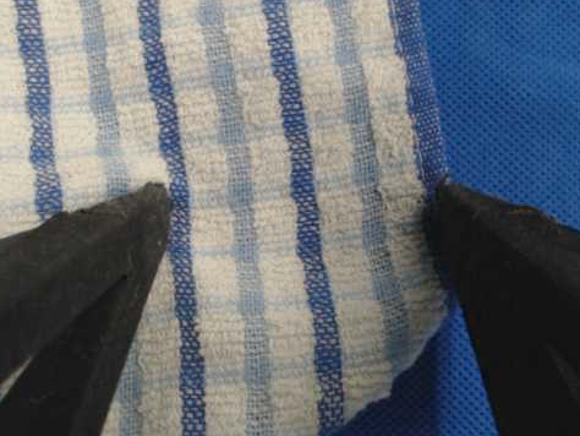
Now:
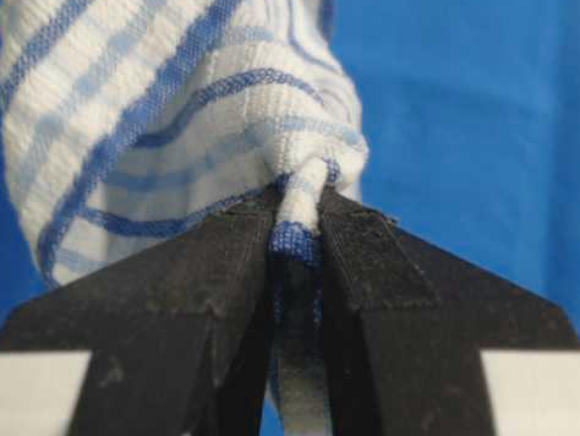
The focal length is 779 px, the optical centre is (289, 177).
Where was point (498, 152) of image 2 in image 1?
out of view
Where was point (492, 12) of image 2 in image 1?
out of view
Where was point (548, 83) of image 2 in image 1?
out of view
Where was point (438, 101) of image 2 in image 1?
out of view
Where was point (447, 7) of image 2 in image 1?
out of view
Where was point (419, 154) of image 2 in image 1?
out of view
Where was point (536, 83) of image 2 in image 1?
out of view
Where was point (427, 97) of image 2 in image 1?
out of view
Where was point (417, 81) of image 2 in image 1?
out of view
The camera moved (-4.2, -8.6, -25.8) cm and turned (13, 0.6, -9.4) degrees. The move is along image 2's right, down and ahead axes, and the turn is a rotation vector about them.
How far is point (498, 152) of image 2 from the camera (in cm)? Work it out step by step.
Same point in image 1: out of view, so can't triangulate
Estimated depth ≈ 46.2 cm
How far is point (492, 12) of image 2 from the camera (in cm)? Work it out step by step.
Same point in image 1: out of view, so can't triangulate
Estimated depth ≈ 49.0 cm
